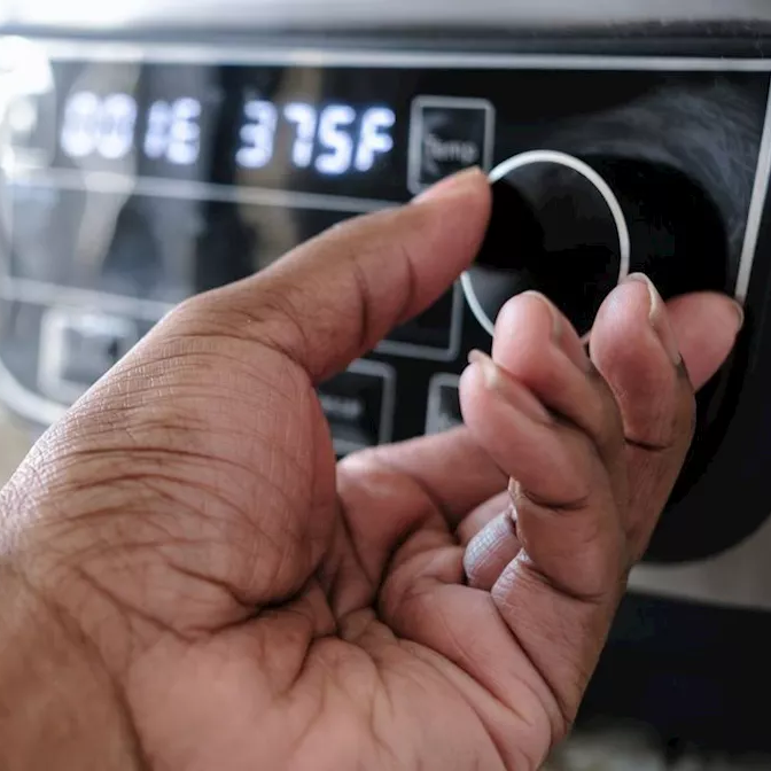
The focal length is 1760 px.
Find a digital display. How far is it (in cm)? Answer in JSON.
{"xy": [227, 126], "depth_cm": 39.0}
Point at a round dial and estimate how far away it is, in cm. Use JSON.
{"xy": [550, 239], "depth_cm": 34.3}
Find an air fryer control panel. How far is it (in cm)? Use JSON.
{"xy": [380, 134], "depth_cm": 36.7}
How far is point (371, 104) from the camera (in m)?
0.368
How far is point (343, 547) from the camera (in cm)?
36.1
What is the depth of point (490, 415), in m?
0.283
